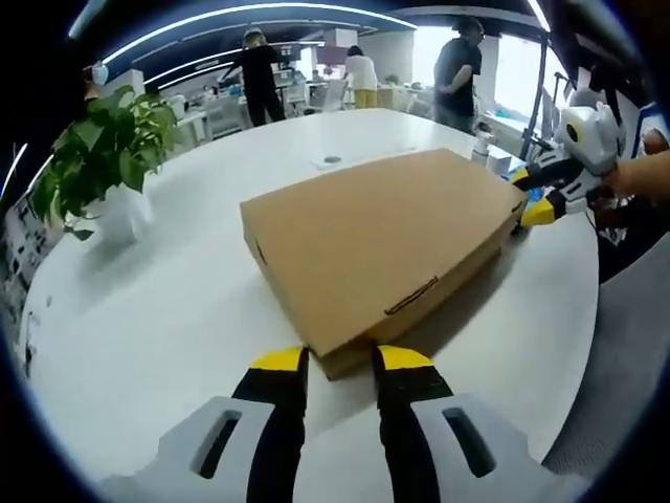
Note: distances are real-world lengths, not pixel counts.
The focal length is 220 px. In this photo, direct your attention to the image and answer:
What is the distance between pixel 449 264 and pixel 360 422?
13.6 centimetres

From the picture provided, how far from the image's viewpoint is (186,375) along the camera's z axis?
14.8cm

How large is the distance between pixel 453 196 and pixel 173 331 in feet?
1.07

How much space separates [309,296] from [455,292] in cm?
17.4

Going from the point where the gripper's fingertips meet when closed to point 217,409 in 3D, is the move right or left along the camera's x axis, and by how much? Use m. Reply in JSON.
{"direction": "left", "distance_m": 0.038}

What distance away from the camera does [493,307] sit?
19.9 centimetres

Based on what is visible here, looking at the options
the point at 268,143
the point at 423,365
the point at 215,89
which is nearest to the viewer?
the point at 423,365

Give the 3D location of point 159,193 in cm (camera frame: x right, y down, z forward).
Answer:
(-49.6, -15.3, 43.1)

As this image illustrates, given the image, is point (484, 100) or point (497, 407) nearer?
point (497, 407)

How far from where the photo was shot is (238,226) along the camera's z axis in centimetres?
30.5

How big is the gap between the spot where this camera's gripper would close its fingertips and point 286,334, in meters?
0.09

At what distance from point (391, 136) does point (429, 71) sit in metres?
4.84

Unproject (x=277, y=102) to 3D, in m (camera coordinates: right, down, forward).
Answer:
(-0.771, -1.750, 2.119)

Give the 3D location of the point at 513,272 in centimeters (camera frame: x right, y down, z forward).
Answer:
(22.8, 3.1, 23.0)

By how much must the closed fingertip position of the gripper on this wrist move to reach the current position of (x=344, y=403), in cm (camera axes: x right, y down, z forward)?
(0.4, 7.2, 2.0)

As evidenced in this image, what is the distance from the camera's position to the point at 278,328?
0.19 meters

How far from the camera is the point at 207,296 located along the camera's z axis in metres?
0.22

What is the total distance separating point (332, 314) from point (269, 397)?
52 mm

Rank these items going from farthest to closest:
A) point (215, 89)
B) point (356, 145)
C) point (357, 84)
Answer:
point (215, 89), point (357, 84), point (356, 145)

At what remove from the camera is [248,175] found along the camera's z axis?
17.00 inches

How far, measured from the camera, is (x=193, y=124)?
204.0 centimetres

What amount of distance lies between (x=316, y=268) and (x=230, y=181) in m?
0.40

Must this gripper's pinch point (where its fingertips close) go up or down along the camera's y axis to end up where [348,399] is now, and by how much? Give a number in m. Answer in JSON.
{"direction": "down", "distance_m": 0.069}

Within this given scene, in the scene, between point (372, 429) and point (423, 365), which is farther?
point (372, 429)

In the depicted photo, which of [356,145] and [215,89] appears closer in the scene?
[356,145]

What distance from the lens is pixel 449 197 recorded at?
183 millimetres

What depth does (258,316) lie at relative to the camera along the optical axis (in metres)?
0.20
